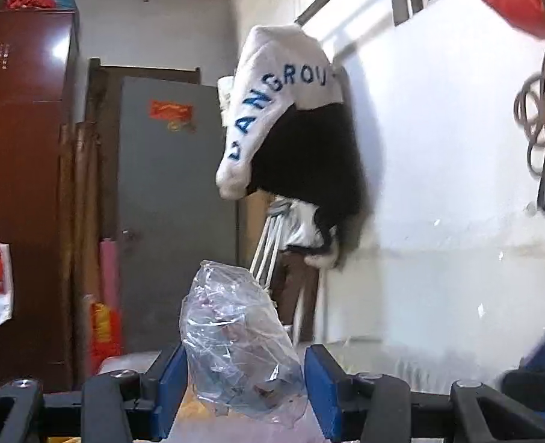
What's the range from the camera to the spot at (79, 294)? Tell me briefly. 8.0 feet.
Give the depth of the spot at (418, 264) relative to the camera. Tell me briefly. The depth is 3.9 feet.
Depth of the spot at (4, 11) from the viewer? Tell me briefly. Approximately 6.9 feet.
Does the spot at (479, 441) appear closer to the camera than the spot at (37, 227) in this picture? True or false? true
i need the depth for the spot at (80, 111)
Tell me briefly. It's 9.0 feet away.
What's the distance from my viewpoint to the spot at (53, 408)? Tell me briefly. Its depth is about 0.3 feet.
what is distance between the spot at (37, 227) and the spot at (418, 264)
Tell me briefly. approx 6.3 feet
